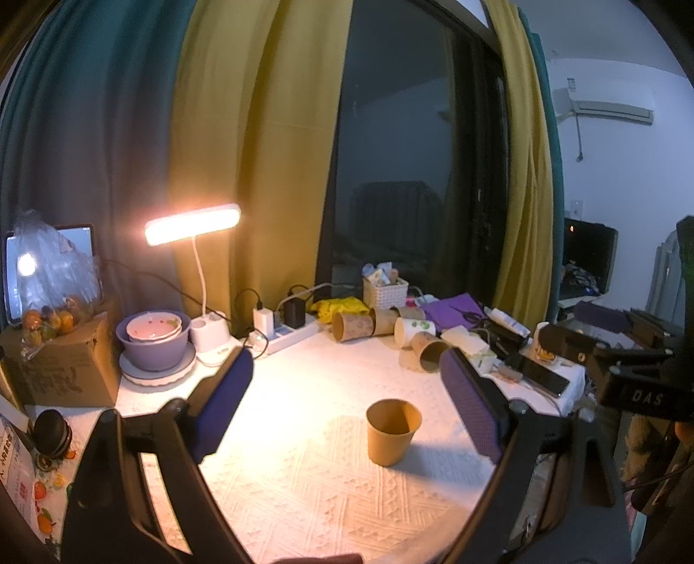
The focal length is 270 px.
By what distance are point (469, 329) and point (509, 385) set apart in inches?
8.55

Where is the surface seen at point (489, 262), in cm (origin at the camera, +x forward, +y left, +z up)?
(118.4, -72.0, 9.9)

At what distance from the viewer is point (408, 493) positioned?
25.1 cm

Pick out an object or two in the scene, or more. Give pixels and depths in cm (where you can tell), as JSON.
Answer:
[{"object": "white textured tablecloth", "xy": [303, 490], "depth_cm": 25.3}, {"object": "brown paper cup", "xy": [392, 430]}]

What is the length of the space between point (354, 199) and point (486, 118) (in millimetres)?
918

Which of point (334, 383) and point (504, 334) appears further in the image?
point (504, 334)

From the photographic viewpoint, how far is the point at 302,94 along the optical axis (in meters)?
0.569

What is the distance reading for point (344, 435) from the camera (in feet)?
1.173

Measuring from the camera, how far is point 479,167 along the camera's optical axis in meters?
1.109

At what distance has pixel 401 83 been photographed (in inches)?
38.25

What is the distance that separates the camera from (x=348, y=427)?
1.230 ft

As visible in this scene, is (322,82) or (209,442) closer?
(209,442)

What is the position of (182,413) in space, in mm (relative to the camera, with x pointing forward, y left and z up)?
(66, 53, -43)

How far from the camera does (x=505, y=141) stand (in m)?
1.036

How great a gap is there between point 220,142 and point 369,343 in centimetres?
60.4

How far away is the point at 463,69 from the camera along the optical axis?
105.2 cm

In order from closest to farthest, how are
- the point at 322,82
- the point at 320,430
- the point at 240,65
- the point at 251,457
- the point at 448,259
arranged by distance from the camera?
the point at 251,457 < the point at 320,430 < the point at 240,65 < the point at 322,82 < the point at 448,259

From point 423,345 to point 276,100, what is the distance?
674mm
